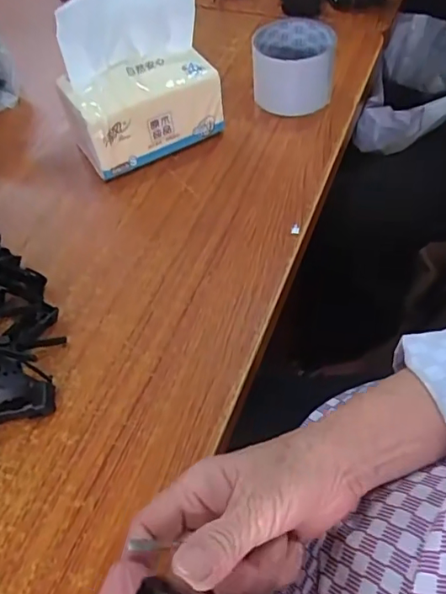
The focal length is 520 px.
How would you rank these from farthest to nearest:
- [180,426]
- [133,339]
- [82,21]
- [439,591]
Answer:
[82,21] → [133,339] → [180,426] → [439,591]

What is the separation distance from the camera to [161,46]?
0.472m

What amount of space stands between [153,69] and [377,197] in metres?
0.369

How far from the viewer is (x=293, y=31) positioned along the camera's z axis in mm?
544

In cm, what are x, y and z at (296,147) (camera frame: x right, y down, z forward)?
(7.3, -14.7, 50.7)

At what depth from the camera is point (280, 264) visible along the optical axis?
16.73 inches

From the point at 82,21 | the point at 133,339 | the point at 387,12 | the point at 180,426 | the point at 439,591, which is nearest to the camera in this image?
the point at 439,591

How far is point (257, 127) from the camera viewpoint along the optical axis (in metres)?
0.536

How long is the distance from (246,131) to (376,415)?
34.5 centimetres

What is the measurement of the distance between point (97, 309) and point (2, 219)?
13.9cm

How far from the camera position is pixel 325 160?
0.494m

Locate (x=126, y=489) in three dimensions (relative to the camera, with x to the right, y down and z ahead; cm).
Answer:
(-6.0, 12.1, 32.6)

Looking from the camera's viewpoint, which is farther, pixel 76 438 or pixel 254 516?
pixel 76 438

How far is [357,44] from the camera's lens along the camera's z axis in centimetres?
61.7

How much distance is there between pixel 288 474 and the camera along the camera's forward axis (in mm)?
262

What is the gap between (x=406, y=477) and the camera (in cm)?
30.8

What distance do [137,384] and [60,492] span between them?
8.4 centimetres

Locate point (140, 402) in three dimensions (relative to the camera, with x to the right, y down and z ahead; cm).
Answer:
(-5.7, 7.4, 36.2)

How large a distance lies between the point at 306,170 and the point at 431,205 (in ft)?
1.001

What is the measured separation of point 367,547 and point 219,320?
0.183 metres

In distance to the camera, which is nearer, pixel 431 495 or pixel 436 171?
pixel 431 495

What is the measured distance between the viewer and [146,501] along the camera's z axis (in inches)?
12.62
